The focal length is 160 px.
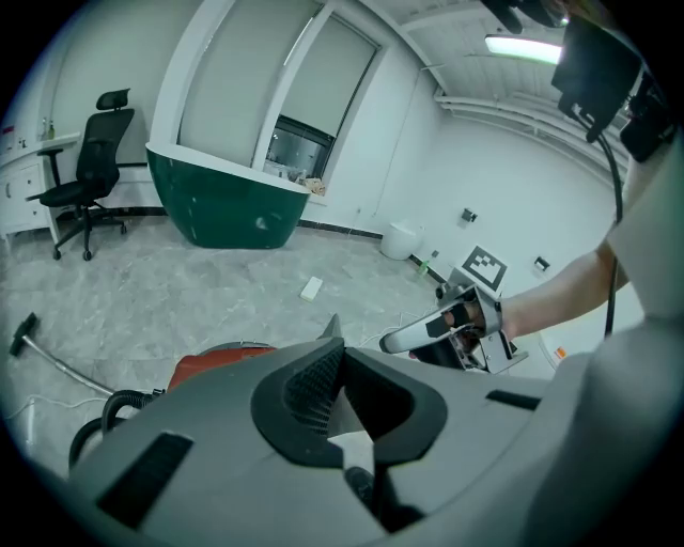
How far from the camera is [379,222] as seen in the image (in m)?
2.627

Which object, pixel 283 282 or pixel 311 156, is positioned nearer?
pixel 283 282

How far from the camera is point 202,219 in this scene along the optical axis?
32.59 inches

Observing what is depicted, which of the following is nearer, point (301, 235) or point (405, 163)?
point (301, 235)

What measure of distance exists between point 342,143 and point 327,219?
0.972 meters

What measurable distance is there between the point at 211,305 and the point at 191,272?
0.301 meters

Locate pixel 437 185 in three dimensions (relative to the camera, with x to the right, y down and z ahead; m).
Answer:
(1.494, -1.332, 2.142)

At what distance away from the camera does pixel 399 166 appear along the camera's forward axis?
2.104m

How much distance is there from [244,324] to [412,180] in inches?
115.03

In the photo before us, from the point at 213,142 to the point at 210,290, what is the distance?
1460mm

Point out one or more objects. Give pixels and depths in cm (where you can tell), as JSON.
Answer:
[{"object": "office chair", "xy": [90, 159]}, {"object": "green counter", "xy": [226, 207], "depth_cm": 86.1}]

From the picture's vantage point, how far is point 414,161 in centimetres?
215.8

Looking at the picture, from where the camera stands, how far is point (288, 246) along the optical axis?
1459 mm

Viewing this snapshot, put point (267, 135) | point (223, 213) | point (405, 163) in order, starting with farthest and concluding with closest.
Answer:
1. point (405, 163)
2. point (267, 135)
3. point (223, 213)

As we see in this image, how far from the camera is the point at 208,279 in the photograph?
0.803 meters

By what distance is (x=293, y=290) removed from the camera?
3.359 feet

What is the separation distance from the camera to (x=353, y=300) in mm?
1169

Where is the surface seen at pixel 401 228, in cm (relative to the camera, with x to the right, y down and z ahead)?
(80.7, -57.8, 208.8)
